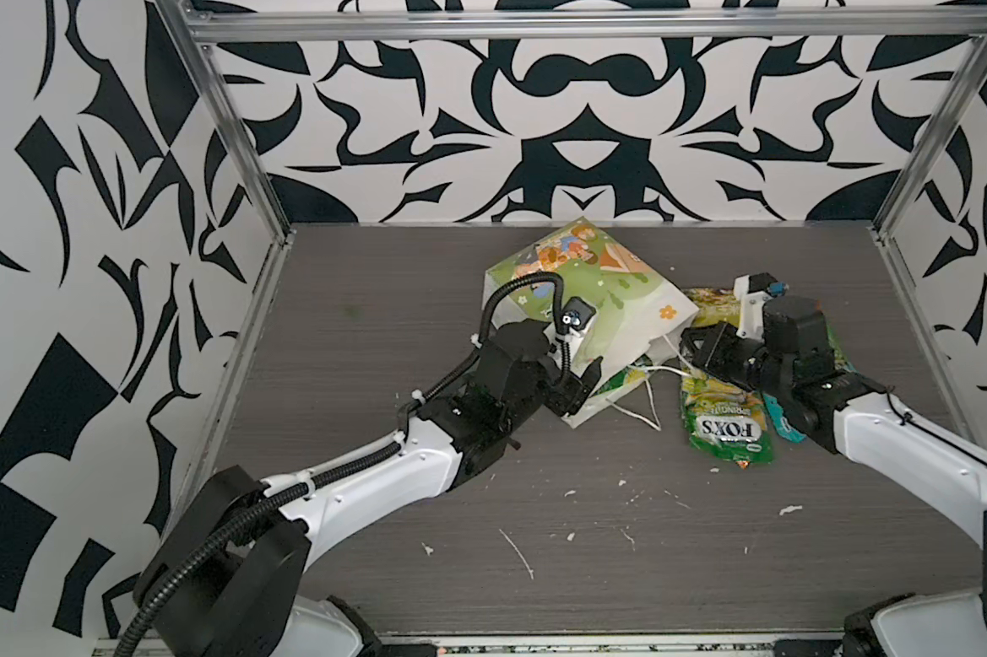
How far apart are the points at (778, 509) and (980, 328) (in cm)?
45.3
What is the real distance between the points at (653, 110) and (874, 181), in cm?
46.0
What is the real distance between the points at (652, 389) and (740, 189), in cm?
45.9
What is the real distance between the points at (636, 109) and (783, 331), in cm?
54.3
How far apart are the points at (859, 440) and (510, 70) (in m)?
0.751
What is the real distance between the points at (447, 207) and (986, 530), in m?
1.007
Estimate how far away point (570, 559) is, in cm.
84.9
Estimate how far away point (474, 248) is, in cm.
125.5
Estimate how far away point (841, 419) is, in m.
0.618
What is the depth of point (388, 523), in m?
0.548
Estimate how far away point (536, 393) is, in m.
0.712
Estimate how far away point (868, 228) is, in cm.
125.6
